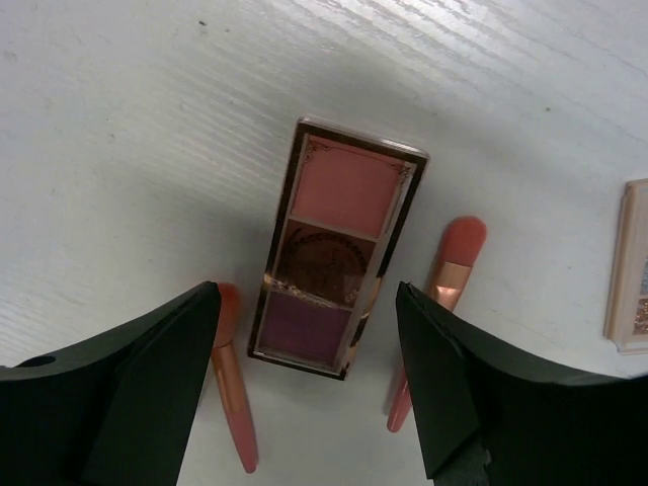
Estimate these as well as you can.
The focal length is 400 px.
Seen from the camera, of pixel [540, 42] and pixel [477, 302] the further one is pixel [477, 302].
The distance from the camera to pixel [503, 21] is 12.1 centimetres.
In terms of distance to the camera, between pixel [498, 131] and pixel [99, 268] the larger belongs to pixel [99, 268].
